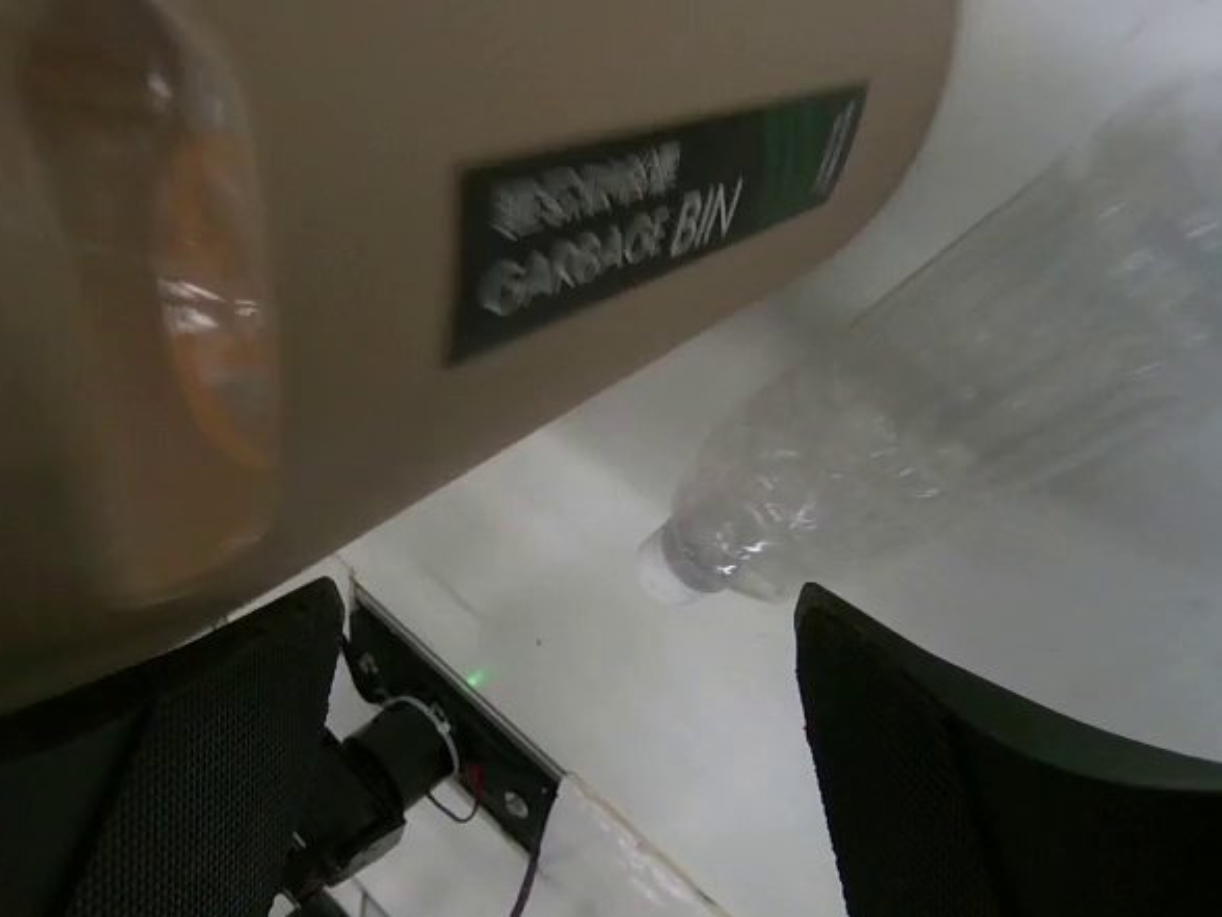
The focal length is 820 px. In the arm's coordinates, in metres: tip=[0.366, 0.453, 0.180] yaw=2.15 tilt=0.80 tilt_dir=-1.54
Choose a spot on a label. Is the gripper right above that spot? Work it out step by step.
Label: pixel (570, 227)
Spot straight below the gripper: (914, 382)
Offset right in the picture ≈ 0.004 m
Offset up in the picture ≈ 0.067 m
Picture right, in the arm's axes = (cos(yaw), sin(yaw)) = (cos(2.15), sin(2.15)) = (-0.547, 0.837)
Picture up, in the arm's axes = (-sin(yaw), cos(yaw)) = (-0.837, -0.547)
Move = offset right * picture right + offset up * picture up = 0.004 * (-0.547, 0.837) + 0.067 * (-0.837, -0.547) = (-0.058, -0.033) m
Target = tip + move = (0.366, 0.453) + (-0.058, -0.033) = (0.308, 0.420) m
Length of the move = sqrt((-0.058)^2 + (-0.033)^2) = 0.067 m
Lined up (within 0.02 m)? 0.067 >= 0.02, so no
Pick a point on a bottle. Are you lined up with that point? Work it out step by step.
Bottle: pixel (1083, 327)
Spot straight below the gripper: (914, 382)
Offset right in the picture ≈ 0.042 m
Offset up in the picture ≈ 0.026 m
Picture right, in the arm's axes = (cos(yaw), sin(yaw)) = (cos(2.15), sin(2.15)) = (-0.547, 0.837)
Picture up, in the arm's axes = (-sin(yaw), cos(yaw)) = (-0.837, -0.547)
Move = offset right * picture right + offset up * picture up = 0.042 * (-0.547, 0.837) + 0.026 * (-0.837, -0.547) = (-0.045, 0.021) m
Target = tip + move = (0.366, 0.453) + (-0.045, 0.021) = (0.321, 0.474) m
Length of the move = sqrt((-0.045)^2 + 0.021^2) = 0.050 m
Lined up (within 0.02 m)? 0.050 >= 0.02, so no
